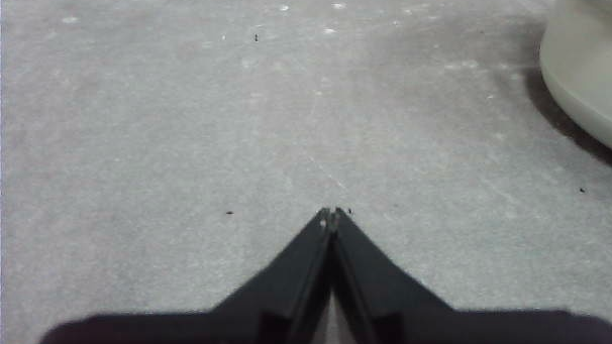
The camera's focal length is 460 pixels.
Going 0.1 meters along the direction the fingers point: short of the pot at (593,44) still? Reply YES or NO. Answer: YES.
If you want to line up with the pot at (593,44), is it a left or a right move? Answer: Right for the pot at (593,44).
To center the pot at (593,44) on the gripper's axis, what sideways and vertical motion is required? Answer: Go 0.161 meters to the right and 0.021 meters up.
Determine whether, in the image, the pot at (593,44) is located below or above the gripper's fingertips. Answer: The pot at (593,44) appears above the gripper's fingertips in the image.
